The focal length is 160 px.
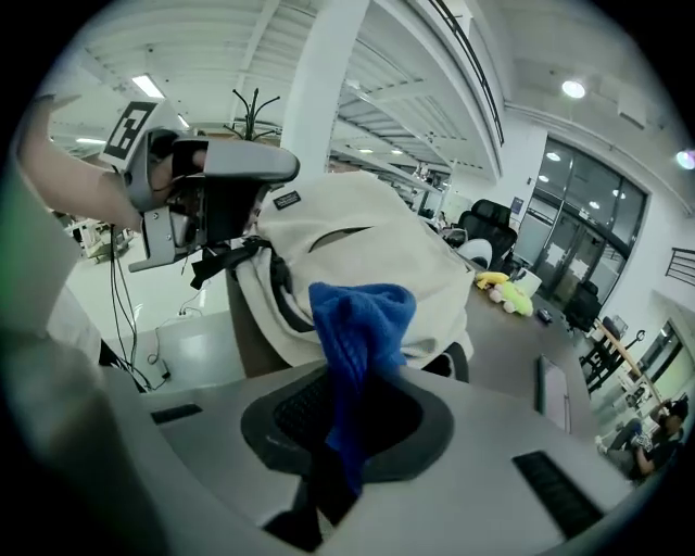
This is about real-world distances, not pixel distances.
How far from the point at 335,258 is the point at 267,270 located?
0.253 feet

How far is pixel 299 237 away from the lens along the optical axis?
205 millimetres

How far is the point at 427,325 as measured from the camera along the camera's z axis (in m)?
0.145

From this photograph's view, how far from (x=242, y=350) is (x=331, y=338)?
0.379 ft

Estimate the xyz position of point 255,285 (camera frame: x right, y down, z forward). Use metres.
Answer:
(-0.106, 0.007, 0.165)

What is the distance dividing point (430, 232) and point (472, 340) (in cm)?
19.6

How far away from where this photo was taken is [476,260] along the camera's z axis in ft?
2.740

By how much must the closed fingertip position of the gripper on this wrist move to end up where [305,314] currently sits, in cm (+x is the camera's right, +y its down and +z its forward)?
(-3.6, -2.0, 4.1)

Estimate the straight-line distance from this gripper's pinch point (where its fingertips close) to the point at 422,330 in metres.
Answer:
0.080

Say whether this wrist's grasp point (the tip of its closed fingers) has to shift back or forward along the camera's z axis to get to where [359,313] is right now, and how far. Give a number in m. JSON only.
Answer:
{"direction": "back", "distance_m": 0.023}

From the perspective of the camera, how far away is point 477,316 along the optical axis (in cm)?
26.4

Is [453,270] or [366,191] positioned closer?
[453,270]

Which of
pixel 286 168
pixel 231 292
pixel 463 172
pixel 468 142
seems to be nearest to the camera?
pixel 286 168

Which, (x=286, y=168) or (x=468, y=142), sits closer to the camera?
(x=286, y=168)

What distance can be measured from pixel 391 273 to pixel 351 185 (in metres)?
0.204

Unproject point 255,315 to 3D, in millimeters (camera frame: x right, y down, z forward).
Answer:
(-93, 36, 144)

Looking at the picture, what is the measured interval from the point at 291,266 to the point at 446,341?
0.592 ft

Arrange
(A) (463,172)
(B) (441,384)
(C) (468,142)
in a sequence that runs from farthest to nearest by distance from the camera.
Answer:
1. (A) (463,172)
2. (C) (468,142)
3. (B) (441,384)

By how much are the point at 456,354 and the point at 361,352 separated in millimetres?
119

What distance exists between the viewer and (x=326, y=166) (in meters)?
0.885

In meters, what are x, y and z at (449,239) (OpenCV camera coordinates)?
(0.737, -0.297, 1.122)

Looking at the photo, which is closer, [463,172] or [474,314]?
[474,314]

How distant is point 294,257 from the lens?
0.180 meters

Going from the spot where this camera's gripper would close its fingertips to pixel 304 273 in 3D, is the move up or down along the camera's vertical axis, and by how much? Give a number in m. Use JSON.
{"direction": "up", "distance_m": 0.059}

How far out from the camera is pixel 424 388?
0.207ft

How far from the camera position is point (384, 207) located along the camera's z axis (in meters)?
0.265

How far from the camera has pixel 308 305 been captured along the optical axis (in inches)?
5.95
